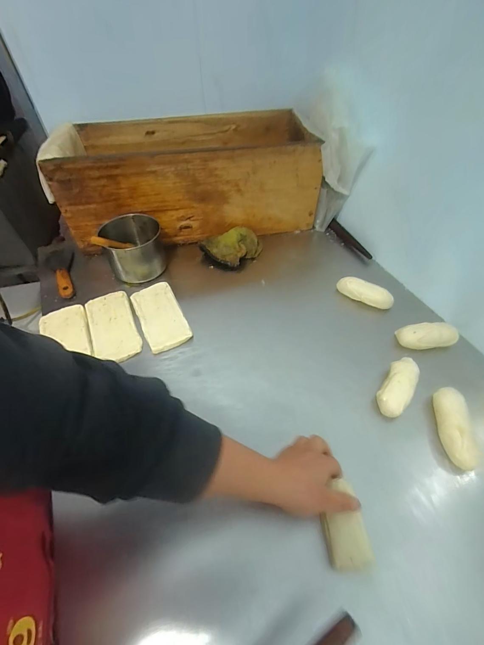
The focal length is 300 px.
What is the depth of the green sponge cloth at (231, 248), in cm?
79.7
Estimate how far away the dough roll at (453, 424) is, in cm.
49.0
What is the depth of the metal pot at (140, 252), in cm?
74.1
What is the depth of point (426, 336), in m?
0.597
